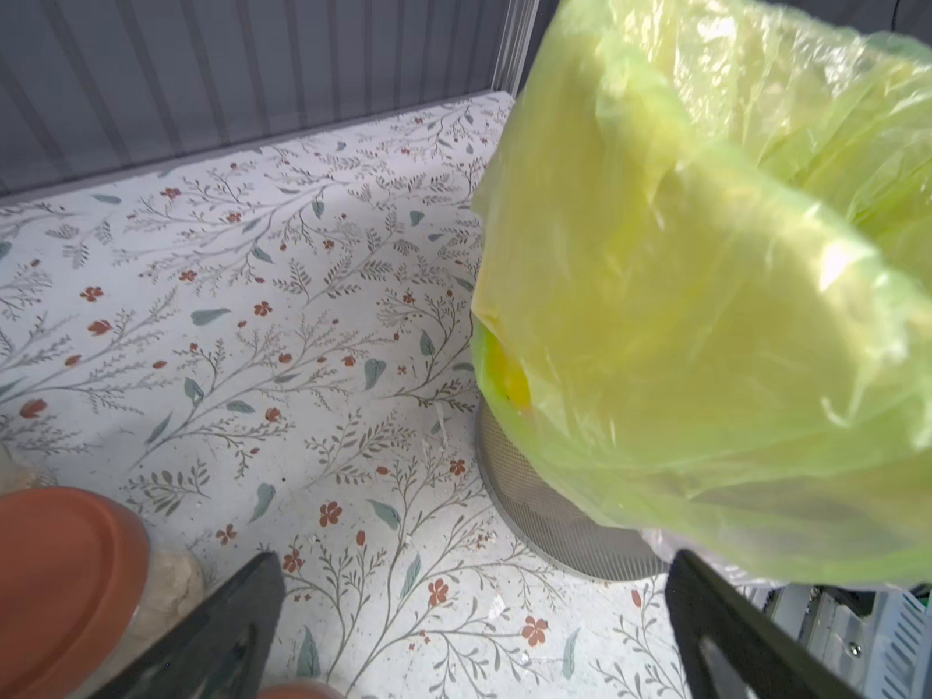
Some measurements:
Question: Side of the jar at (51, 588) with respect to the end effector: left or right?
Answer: Left.

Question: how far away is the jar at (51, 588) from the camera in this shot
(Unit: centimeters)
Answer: 15.9 centimeters.

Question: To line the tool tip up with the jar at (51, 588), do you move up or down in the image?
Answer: Down.

